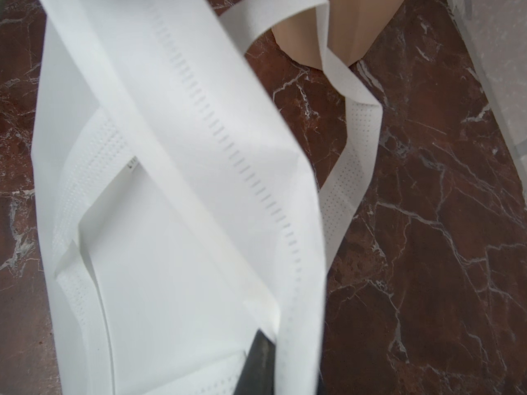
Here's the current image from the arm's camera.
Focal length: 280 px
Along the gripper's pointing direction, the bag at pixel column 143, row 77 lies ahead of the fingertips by 0.018 m.
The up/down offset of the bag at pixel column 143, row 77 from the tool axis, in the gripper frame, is 0.078 m up.
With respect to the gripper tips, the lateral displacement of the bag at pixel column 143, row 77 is 0.038 m to the left.
